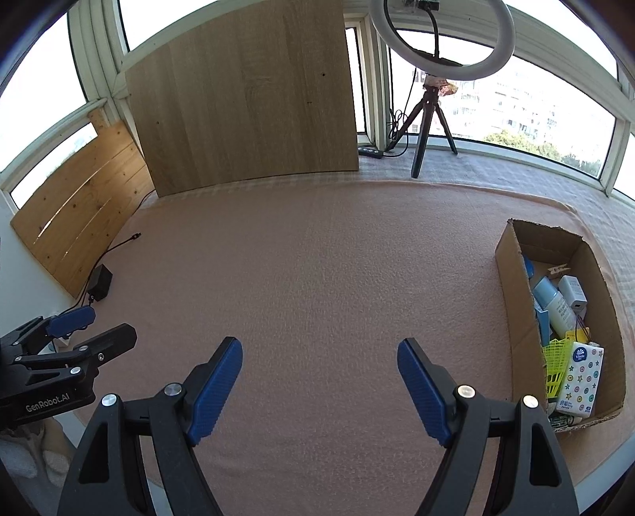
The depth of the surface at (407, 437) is 18.0 cm.
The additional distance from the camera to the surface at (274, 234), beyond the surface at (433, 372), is 29.6 cm.
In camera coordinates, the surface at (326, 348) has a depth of 25.1 cm.
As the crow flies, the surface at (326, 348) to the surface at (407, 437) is 12.6 cm.
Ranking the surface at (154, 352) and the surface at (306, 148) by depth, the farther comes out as the surface at (306, 148).
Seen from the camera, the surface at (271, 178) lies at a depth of 50.1 cm.
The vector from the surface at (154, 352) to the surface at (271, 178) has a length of 41.2 cm.
